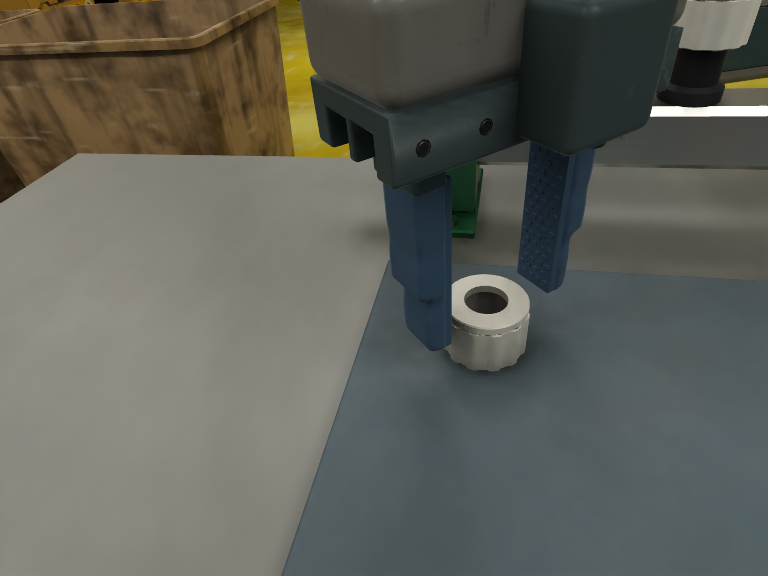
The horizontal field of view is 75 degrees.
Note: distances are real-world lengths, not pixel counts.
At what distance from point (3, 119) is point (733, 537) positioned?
187.0 centimetres

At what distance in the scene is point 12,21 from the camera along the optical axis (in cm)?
158.8

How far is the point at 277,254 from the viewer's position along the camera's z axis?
32.1 cm

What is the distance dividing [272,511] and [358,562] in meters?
0.042

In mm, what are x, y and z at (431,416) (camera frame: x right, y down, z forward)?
(19, 52, 206)

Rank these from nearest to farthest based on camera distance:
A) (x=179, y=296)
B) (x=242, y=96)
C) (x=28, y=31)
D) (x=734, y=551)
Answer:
1. (x=734, y=551)
2. (x=179, y=296)
3. (x=242, y=96)
4. (x=28, y=31)

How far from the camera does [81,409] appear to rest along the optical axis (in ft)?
0.768

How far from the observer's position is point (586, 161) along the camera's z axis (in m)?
0.189

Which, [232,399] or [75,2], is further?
[75,2]

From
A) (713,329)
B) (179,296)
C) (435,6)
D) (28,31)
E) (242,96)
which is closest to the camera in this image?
(435,6)

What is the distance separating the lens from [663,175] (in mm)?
361

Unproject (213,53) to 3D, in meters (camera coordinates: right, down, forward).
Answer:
(-0.431, -0.593, 1.275)

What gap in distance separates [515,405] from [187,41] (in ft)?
4.183

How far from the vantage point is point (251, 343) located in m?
0.259

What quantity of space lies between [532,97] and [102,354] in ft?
0.793

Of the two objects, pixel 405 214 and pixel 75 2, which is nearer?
pixel 405 214

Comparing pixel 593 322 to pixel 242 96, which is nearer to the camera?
pixel 593 322

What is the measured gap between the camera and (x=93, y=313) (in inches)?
11.38

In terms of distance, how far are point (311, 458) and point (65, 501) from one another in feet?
0.319

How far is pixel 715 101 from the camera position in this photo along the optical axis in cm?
26.9

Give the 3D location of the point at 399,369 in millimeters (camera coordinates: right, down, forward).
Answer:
(7, 37, 227)

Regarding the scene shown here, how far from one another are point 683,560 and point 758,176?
0.301 meters

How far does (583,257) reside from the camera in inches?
11.55
